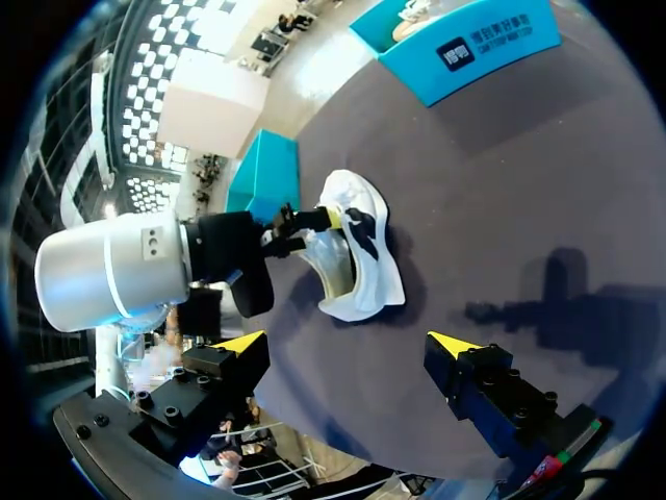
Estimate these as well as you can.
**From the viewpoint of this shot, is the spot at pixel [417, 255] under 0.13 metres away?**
nope

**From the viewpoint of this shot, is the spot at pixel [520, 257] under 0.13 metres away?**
nope

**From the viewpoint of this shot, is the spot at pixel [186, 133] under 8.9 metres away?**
yep

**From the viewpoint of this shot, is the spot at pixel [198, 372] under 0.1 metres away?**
yep

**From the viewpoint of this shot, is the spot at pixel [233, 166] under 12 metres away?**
yep

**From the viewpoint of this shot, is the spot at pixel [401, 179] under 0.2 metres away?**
nope

